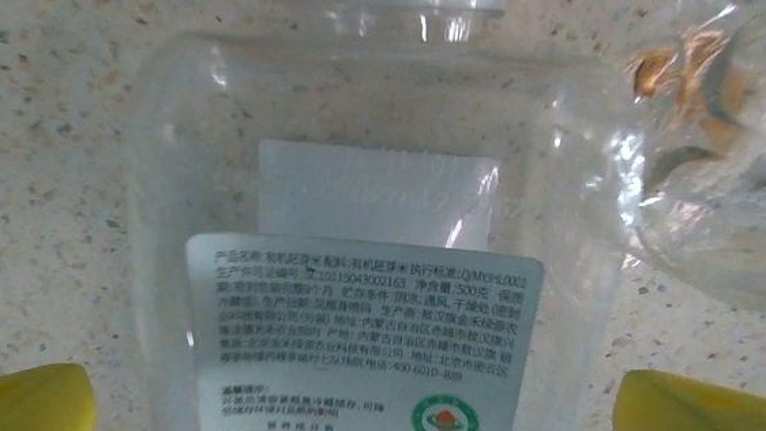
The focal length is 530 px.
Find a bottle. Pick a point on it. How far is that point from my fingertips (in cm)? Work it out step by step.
Where the fingertips would meet: at (351, 394), depth ≈ 9.3 cm
Bottle: at (379, 199), depth ≈ 8.6 cm
Forward = object depth - fingertip depth = 8.6 - 9.3 = -0.7 cm
Right of the fingertips ≈ 0.4 cm
Down from the fingertips ≈ -3.4 cm
Straight-line distance = √(forward² + right² + down²) = √((-0.7)² + 0.4² + (-3.4)²) = 3.5 cm
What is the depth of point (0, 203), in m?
0.15
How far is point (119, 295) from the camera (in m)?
0.16
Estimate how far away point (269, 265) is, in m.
0.09
